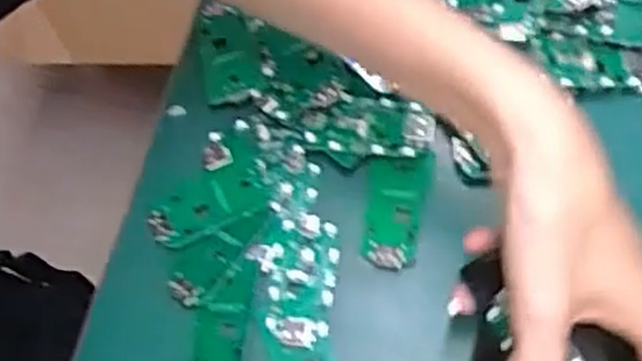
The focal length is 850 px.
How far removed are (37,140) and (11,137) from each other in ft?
0.132

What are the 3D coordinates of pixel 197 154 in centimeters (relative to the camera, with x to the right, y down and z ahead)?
(-6.5, -1.4, 44.6)

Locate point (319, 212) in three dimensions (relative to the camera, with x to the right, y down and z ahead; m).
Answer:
(-0.001, 0.017, 0.437)

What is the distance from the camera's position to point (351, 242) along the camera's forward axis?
0.428 metres

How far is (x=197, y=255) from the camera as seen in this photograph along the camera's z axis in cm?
42.6

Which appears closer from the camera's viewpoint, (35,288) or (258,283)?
(258,283)

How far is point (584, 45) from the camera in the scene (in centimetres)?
44.4

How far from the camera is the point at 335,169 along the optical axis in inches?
17.20

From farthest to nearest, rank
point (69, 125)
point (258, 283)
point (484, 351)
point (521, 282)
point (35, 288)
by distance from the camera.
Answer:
1. point (69, 125)
2. point (35, 288)
3. point (258, 283)
4. point (484, 351)
5. point (521, 282)

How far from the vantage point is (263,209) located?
0.427 m

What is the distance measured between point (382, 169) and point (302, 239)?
5.4 cm

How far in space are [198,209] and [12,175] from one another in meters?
1.012

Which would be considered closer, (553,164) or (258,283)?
(553,164)

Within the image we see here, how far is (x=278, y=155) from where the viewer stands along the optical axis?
0.443m

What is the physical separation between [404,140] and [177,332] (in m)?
0.147

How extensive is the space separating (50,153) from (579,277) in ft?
3.785

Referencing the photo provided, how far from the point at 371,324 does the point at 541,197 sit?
0.446 ft

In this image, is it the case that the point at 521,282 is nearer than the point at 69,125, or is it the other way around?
the point at 521,282

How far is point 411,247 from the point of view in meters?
0.421

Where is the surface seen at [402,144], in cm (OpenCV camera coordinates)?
(4.1, -1.8, 42.4)

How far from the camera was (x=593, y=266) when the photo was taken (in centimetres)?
31.8

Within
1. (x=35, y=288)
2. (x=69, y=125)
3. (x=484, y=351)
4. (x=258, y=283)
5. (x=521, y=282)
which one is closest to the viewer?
(x=521, y=282)

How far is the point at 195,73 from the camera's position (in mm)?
461
